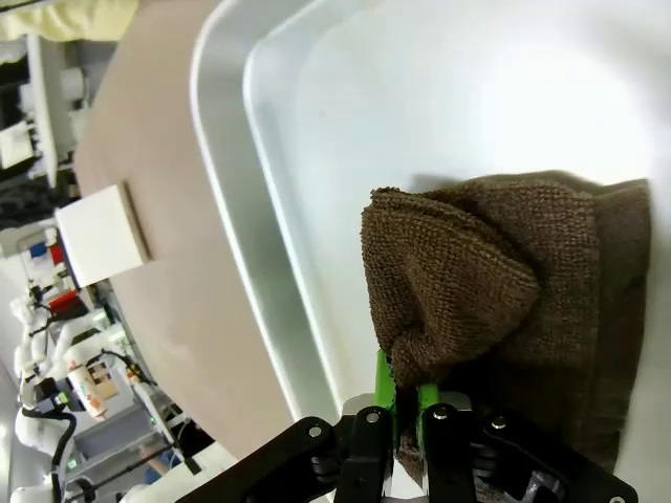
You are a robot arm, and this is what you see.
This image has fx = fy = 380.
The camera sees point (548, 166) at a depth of 10cm.
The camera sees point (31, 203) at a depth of 166cm.
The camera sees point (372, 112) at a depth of 14cm.
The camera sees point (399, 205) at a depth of 11cm.
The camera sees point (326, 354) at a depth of 22cm.
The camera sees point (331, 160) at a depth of 16cm.
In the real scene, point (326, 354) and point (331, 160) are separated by 11cm, point to point.
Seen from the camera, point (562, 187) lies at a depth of 9cm.
